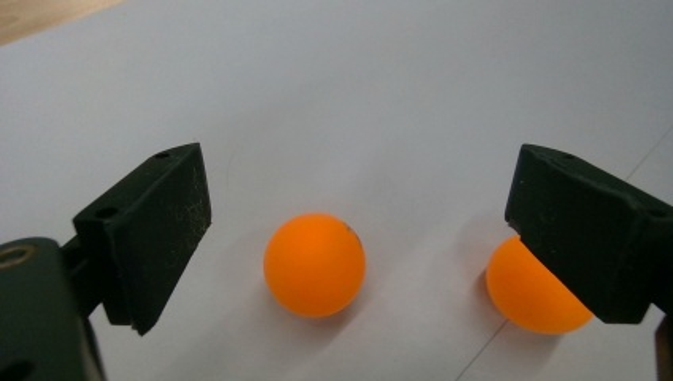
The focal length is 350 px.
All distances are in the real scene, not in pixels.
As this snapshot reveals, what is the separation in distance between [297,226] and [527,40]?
223mm

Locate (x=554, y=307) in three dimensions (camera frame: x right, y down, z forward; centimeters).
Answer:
(7.9, 4.2, 12.4)

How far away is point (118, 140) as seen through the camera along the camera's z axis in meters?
0.18

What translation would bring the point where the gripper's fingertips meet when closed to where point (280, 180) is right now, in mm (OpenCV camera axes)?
(-33, -1, 69)

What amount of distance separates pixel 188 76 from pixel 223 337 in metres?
0.15

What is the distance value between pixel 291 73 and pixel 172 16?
98mm

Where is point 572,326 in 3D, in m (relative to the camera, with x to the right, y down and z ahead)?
(0.087, 0.050, 0.127)

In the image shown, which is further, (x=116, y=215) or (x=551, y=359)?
(x=551, y=359)

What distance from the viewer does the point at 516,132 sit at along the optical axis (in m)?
0.20

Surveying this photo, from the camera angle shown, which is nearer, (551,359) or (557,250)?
(557,250)

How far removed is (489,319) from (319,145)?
118 millimetres

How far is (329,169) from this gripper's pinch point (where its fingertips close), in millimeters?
74

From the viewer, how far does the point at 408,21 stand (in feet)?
0.80

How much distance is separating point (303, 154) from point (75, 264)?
13.0 centimetres

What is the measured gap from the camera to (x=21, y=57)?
0.21 m

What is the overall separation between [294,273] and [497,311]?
0.309 ft

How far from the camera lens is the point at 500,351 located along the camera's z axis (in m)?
0.14

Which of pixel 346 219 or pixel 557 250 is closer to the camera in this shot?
pixel 557 250

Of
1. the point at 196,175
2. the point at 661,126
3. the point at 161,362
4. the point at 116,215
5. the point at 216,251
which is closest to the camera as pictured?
the point at 116,215

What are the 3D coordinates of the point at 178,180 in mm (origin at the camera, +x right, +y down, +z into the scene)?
(-37, -3, 81)

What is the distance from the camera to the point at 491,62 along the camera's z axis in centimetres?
22.8

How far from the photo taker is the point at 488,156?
0.627 feet

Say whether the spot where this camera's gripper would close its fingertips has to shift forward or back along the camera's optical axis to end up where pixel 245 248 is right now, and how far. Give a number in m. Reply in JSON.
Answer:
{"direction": "forward", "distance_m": 0.051}

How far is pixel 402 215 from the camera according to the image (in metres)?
0.17

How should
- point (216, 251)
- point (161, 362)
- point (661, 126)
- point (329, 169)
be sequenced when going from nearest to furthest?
point (161, 362)
point (216, 251)
point (329, 169)
point (661, 126)

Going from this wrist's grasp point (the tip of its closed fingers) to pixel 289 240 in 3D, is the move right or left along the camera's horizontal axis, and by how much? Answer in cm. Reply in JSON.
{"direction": "left", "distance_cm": 2.2}

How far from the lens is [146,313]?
7.0 centimetres
